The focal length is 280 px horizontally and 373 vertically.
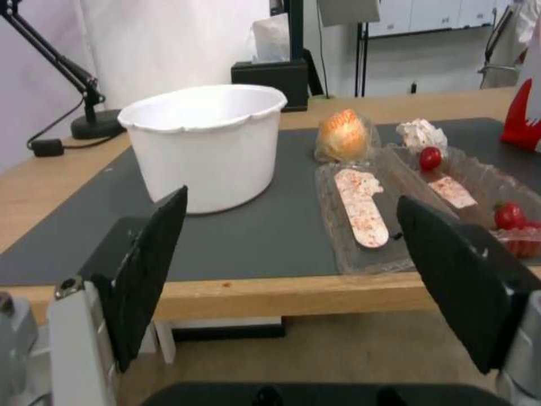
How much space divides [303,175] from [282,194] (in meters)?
0.061

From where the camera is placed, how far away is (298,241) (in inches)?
11.94

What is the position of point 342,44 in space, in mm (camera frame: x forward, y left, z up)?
(2806, -745, 1238)

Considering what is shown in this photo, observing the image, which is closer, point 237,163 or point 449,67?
point 237,163

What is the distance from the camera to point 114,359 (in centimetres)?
7.6

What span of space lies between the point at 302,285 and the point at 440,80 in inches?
133.20

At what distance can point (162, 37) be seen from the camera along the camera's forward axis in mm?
803

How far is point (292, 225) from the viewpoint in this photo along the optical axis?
1.071 feet

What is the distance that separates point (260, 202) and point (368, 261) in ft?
0.515

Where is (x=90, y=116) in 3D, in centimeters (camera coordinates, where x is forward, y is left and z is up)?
(69.8, 46.3, 17.0)

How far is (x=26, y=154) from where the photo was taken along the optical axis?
87.8 cm

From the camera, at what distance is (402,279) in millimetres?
252

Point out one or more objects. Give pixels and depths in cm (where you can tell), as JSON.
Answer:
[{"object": "white bowl", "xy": [205, 141], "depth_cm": 30.5}, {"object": "clear tray", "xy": [391, 208]}]

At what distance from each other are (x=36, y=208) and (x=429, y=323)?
1403mm

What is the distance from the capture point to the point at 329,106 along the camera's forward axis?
771mm

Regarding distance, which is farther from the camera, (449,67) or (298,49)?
(449,67)

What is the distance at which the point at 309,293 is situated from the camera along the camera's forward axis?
255 mm

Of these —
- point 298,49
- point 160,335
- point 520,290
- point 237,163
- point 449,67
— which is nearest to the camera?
point 520,290
